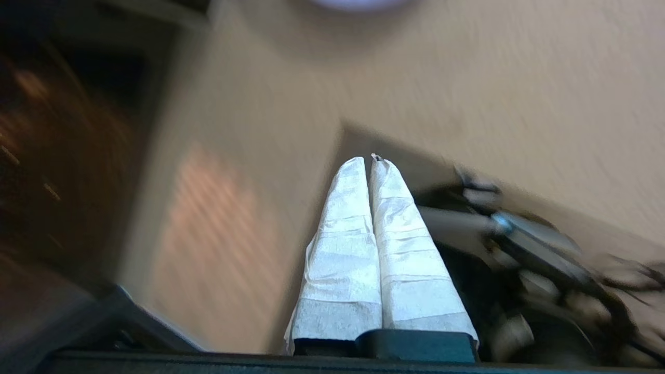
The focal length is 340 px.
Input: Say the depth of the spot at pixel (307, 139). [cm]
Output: 33.6 cm.
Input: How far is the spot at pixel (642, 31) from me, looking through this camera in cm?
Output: 25.3 cm.
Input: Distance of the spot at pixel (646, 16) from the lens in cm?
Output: 25.0 cm.
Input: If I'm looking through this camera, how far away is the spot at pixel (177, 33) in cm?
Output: 32.2 cm.
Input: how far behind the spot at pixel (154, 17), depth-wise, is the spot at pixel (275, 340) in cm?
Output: 9.3 cm.
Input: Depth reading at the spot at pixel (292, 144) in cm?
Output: 33.6 cm.
